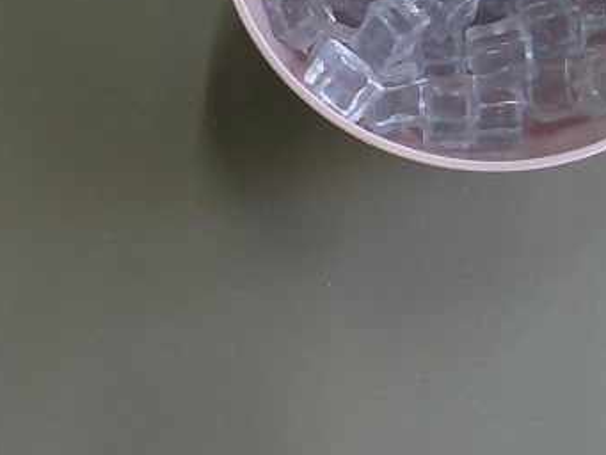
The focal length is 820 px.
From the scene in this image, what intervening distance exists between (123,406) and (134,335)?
0.034 m

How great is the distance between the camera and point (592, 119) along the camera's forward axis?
12.60 inches

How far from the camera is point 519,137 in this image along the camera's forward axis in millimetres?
333

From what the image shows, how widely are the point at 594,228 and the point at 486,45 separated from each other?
11.0cm

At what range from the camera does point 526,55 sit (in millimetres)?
329

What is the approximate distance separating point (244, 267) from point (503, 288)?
0.397 feet

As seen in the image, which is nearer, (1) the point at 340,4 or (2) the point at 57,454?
(1) the point at 340,4

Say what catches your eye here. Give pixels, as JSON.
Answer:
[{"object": "pink ice bowl", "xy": [487, 150]}]

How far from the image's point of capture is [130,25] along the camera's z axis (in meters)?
0.395

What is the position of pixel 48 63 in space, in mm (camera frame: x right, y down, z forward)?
(-123, -80, 395)

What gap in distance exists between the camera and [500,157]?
0.306 m

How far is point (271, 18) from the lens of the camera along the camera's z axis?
31.6 cm

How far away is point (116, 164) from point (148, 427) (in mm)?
126

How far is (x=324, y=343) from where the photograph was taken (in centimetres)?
38.4

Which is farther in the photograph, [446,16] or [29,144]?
[29,144]

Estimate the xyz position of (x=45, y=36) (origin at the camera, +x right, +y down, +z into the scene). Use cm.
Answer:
(-12.5, -9.3, 39.6)

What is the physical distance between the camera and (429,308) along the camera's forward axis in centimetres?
38.4

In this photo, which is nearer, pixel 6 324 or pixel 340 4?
pixel 340 4
